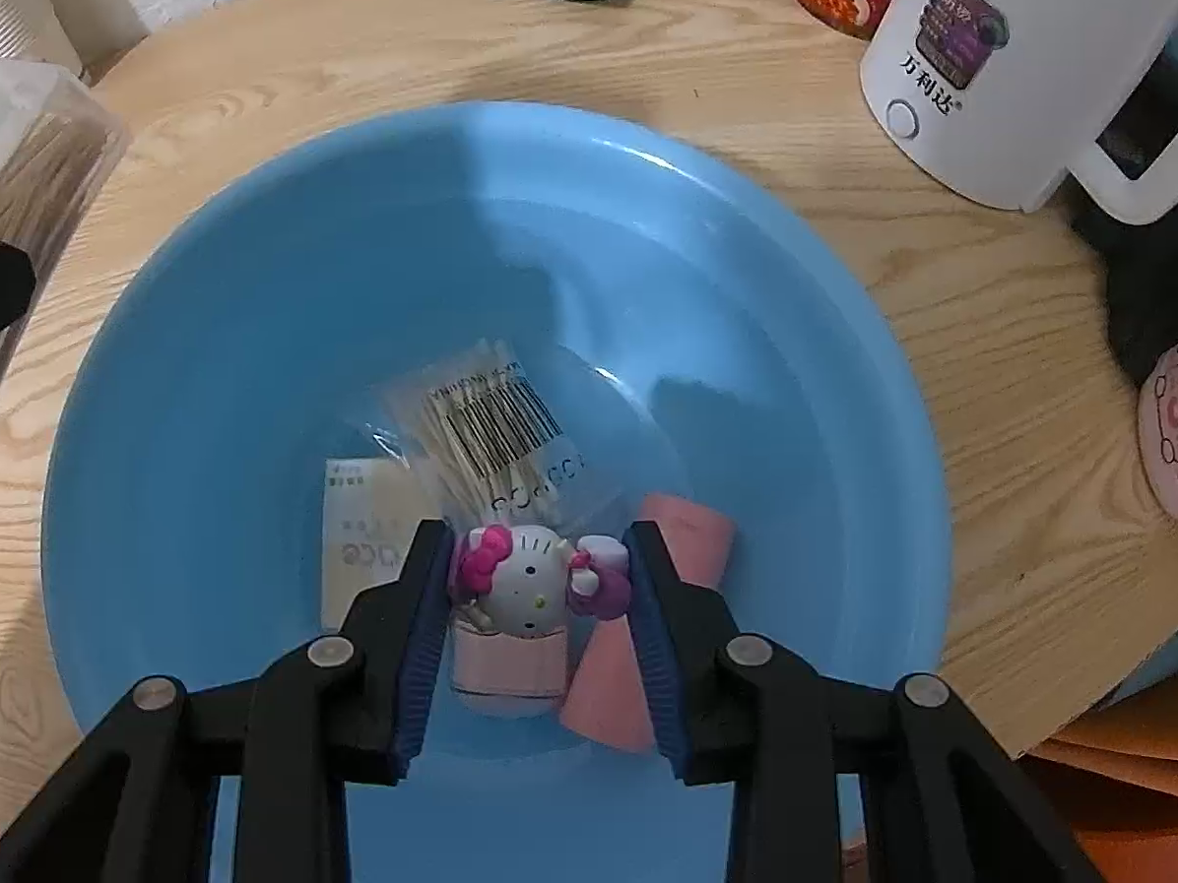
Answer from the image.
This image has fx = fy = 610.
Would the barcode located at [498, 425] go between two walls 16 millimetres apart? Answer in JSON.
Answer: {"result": false}
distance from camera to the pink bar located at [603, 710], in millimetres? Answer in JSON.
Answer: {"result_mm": 181}
